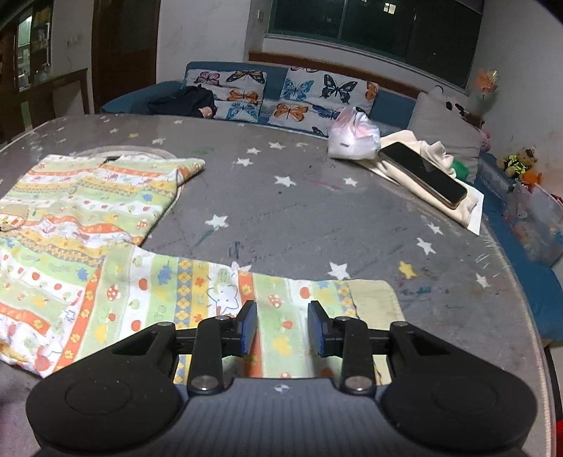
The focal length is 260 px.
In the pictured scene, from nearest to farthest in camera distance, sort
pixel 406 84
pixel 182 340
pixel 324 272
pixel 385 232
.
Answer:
pixel 182 340 → pixel 324 272 → pixel 385 232 → pixel 406 84

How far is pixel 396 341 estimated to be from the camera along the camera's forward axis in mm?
76

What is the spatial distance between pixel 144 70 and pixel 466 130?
2735mm

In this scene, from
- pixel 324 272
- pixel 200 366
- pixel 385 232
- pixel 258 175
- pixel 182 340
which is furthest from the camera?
pixel 258 175

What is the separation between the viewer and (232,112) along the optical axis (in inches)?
58.97

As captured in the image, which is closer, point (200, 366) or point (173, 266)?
point (200, 366)

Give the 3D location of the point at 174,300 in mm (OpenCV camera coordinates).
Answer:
(-78, 42, 176)

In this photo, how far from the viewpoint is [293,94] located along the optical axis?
1.527m

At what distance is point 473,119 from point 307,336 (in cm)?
244.1

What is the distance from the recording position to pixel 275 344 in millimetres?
163

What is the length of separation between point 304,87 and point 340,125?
1354mm

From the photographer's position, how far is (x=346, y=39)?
188.2 cm

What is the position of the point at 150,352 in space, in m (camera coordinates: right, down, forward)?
(-0.038, 0.032, 0.065)

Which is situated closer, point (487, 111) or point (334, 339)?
point (334, 339)

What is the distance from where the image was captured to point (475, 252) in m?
0.287

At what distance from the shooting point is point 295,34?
6.333ft

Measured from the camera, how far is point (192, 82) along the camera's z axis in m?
1.547

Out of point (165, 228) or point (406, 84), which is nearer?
point (165, 228)

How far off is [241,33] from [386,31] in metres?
1.406

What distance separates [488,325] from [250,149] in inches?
16.16

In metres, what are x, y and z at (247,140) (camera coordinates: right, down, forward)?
(-0.059, -0.179, 0.432)

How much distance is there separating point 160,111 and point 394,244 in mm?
1450

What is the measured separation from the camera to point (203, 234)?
0.240m
